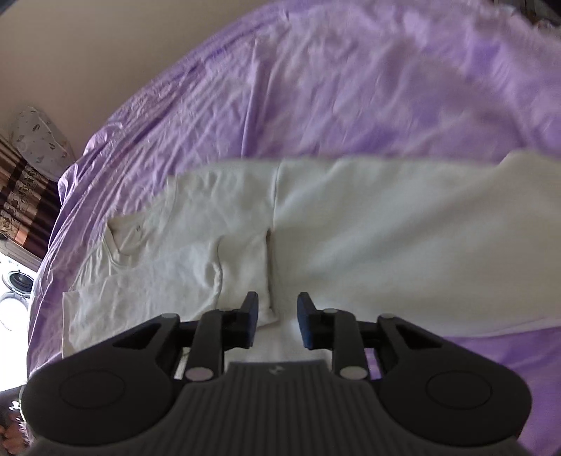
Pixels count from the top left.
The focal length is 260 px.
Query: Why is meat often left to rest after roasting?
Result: Resting helps the meat keep more of its juices when it is cut.
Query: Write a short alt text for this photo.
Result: A black robot gripper reaches towards a pale garment spread out on shiny purple cloth.
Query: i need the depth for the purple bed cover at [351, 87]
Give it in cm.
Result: Approx. 28.5 cm
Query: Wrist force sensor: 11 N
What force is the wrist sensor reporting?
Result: 11 N
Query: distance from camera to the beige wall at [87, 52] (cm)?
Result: Approx. 102.4 cm
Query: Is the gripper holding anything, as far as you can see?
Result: No, its jaws are apart and nothing appears to be gripped between them.
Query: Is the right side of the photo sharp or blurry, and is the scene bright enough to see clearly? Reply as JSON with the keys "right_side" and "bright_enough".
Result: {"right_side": "blurry", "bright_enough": true}
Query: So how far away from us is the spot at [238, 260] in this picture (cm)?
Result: Approx. 25.5 cm
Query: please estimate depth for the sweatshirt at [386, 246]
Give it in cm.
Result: Approx. 18.9 cm
